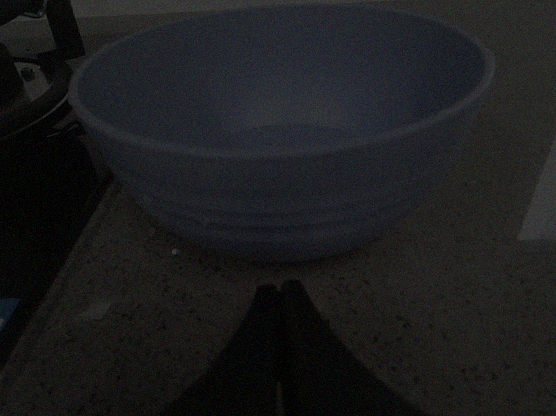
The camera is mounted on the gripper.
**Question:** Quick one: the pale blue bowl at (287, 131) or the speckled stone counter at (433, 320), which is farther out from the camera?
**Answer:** The pale blue bowl.

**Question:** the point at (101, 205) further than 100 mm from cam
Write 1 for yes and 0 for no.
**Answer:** 1

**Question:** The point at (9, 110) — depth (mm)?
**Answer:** 282 mm.

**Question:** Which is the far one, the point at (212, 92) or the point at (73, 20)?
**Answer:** The point at (73, 20).

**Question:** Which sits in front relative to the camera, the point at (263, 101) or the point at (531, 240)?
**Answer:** The point at (531, 240).

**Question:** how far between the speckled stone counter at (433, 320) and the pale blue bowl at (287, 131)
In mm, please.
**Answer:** 130 mm.

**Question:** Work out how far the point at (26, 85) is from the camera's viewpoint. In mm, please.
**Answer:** 324 mm.

